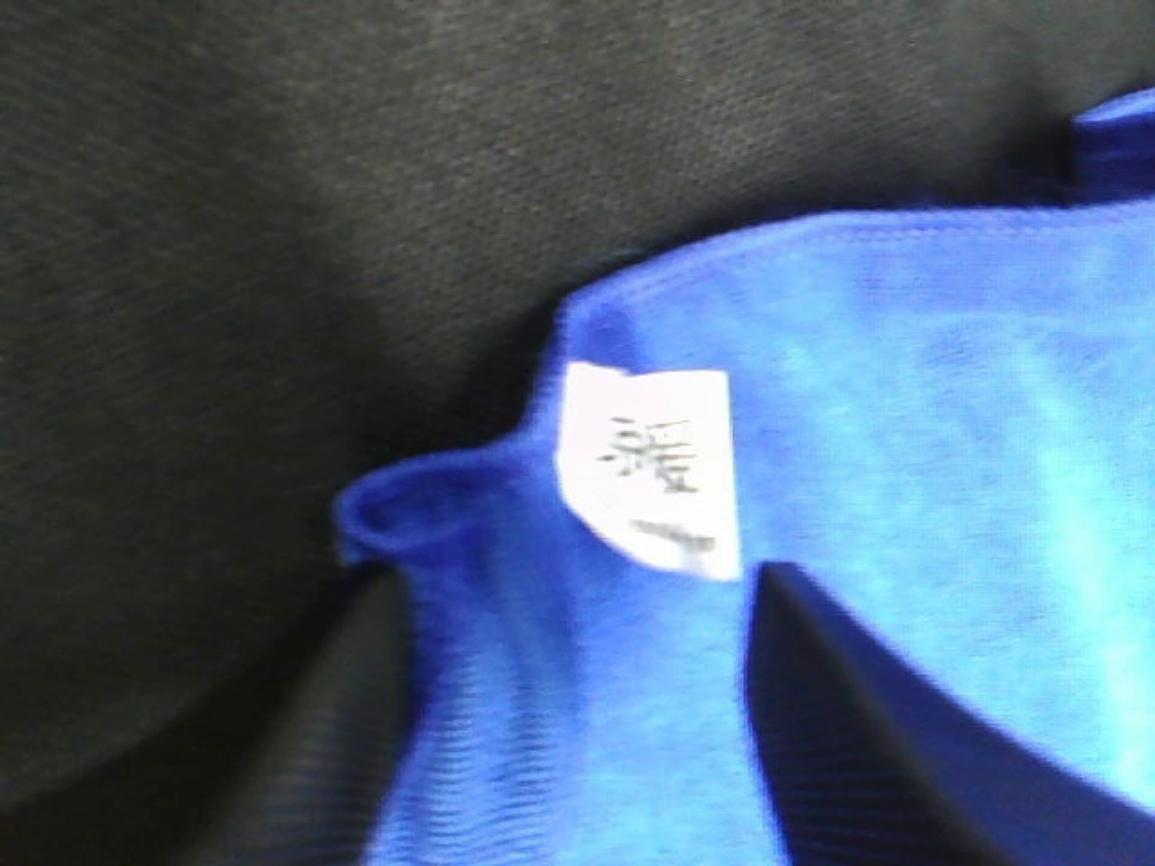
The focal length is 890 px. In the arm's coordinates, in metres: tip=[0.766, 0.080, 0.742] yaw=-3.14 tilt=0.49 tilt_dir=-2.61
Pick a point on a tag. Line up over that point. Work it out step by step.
Tag: at (654, 469)
Going straight down, the gripper lands at: (573, 627)
Error right in the picture ~ 0.014 m
Error up in the picture ~ 0.021 m
Picture right, in the arm's axes = (cos(yaw), sin(yaw)) = (cos(-3.14), sin(-3.14)) = (-1.000, -0.002)
Picture up, in the arm's axes = (-sin(yaw), cos(yaw)) = (0.002, -1.000)
Move = error right * picture right + error up * picture up = 0.014 * (-1.000, -0.002) + 0.021 * (0.002, -1.000) = (-0.014, -0.021) m
New position = tip + move = (0.766, 0.080) + (-0.014, -0.021) = (0.752, 0.059) m
Distance to move = sqrt((-0.014)**2 + (-0.021)**2) = 0.025 m
Lined up already (within 0.02 m)? 0.025 >= 0.02, so no
